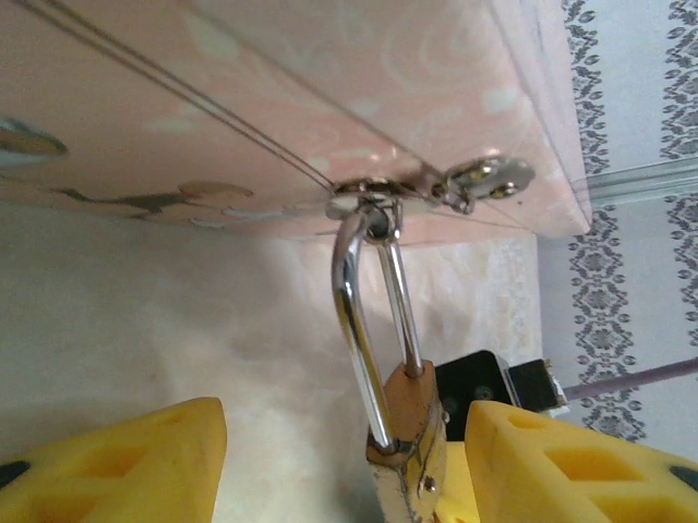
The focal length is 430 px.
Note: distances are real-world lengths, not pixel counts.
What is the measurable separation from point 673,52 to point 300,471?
586 millimetres

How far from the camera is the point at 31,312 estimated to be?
7.9cm

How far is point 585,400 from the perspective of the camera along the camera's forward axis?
23.21 inches

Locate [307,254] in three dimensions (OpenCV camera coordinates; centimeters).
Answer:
(-1.2, -0.4, 15.3)

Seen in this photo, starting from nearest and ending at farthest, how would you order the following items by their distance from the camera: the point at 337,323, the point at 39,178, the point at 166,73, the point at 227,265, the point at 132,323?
the point at 166,73 → the point at 39,178 → the point at 132,323 → the point at 227,265 → the point at 337,323

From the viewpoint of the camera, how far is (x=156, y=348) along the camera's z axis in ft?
0.327

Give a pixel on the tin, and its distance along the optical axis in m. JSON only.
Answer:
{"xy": [219, 98], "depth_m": 0.046}

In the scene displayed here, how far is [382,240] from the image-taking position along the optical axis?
82mm

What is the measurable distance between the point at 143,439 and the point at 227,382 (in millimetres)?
44

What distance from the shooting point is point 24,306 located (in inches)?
3.07

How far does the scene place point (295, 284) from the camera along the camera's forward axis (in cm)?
14.5

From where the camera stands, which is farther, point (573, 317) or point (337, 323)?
point (573, 317)

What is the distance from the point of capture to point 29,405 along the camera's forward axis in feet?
0.253

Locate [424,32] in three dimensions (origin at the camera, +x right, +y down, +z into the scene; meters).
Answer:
(0.007, -0.020, 0.036)

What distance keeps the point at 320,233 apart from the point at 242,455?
0.068 meters

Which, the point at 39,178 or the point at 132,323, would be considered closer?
the point at 39,178

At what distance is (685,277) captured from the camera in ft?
1.919

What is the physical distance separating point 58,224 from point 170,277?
2.7 cm
